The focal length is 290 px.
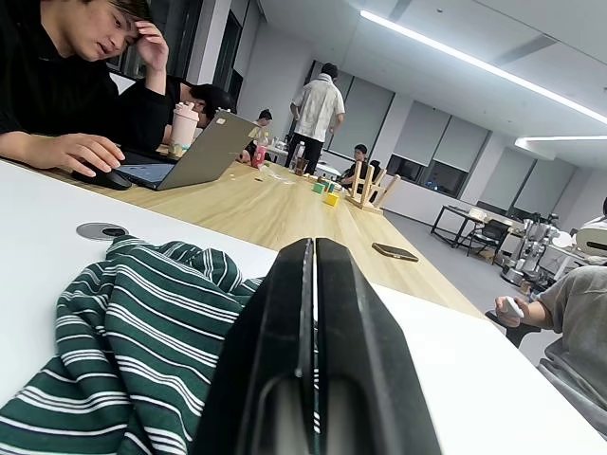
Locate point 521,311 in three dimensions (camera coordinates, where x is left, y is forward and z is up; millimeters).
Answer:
(-701, 938, -226)

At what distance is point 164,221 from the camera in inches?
19.09

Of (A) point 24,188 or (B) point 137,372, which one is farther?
(A) point 24,188

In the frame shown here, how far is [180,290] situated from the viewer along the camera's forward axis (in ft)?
0.87

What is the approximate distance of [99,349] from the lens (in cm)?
19.9

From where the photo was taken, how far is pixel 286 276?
71 mm

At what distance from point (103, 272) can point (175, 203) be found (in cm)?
39.4

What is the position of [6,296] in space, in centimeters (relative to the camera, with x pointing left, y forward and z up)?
(25.4, 24.0, -4.6)

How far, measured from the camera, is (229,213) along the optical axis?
70.8cm

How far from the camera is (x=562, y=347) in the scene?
34.85 inches

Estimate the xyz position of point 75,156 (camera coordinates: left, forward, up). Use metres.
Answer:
(0.413, 0.516, 0.153)

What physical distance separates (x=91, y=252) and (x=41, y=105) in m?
0.68

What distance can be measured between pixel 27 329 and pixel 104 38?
2.709 feet

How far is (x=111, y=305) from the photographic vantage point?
0.743ft

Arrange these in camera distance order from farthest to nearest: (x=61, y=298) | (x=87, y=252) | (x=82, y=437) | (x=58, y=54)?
1. (x=58, y=54)
2. (x=87, y=252)
3. (x=61, y=298)
4. (x=82, y=437)

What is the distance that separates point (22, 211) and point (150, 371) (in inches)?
13.55

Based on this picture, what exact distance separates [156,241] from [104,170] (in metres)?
0.24

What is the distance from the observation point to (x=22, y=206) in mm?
383

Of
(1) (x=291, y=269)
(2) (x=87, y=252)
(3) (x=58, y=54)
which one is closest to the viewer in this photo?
(1) (x=291, y=269)

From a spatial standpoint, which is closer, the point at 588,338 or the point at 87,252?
the point at 87,252

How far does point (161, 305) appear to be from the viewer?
245mm

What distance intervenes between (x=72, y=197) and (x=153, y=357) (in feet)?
1.29
